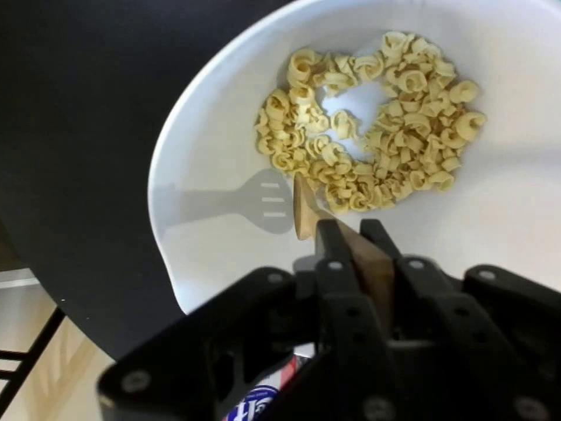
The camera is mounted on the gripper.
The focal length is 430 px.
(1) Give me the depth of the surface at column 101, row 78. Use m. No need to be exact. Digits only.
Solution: 0.39
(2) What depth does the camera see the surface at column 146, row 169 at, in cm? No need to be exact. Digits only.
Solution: 45
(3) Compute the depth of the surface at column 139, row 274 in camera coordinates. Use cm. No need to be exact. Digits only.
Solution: 55
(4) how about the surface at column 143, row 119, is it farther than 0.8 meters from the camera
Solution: No.
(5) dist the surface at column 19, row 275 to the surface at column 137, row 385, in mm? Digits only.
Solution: 1925
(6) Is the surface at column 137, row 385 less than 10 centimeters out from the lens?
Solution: Yes.
